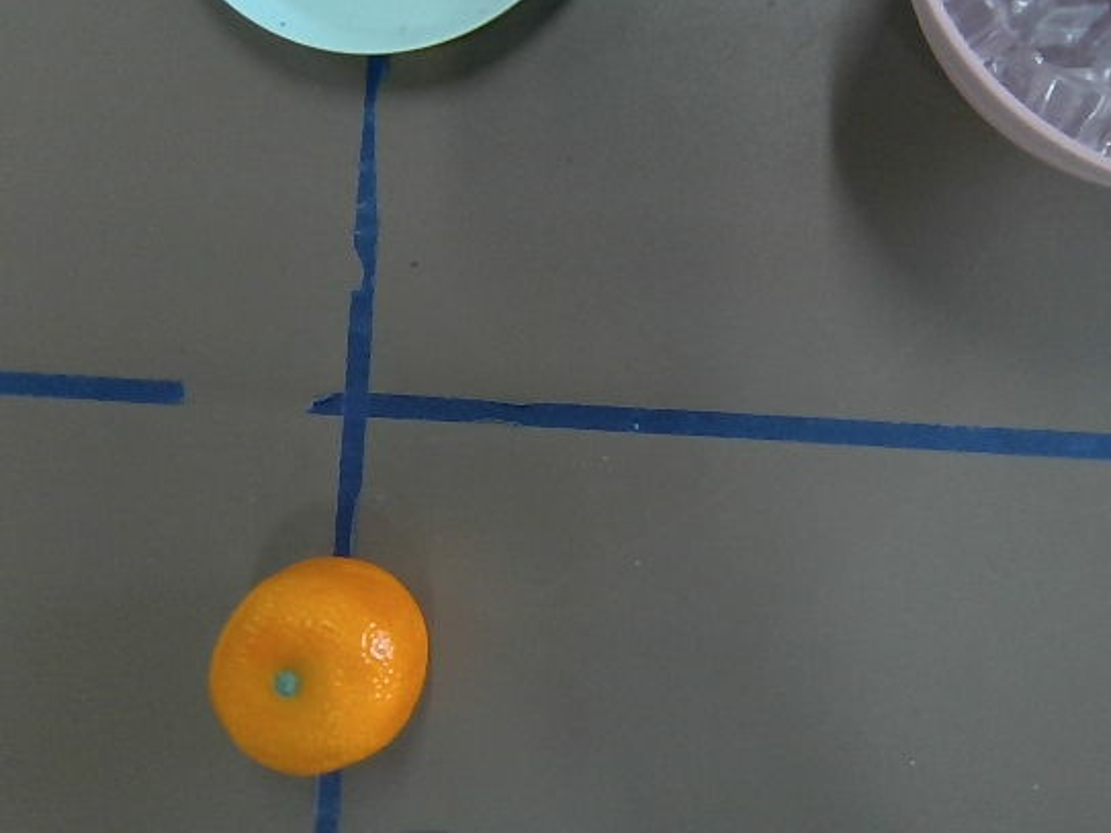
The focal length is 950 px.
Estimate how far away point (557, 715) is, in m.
0.369
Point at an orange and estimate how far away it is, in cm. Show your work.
Location: (320, 658)
Endpoints: (274, 574), (365, 755)
Size in the image = sqrt((365 - 274)^2 + (755 - 574)^2) = 203 px
Real size: about 7.0 cm
Depth = focal length * real size / size in the image = 950 * 7.0 / 203 = 32.8 cm
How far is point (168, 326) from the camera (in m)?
0.387
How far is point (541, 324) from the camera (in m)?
0.374
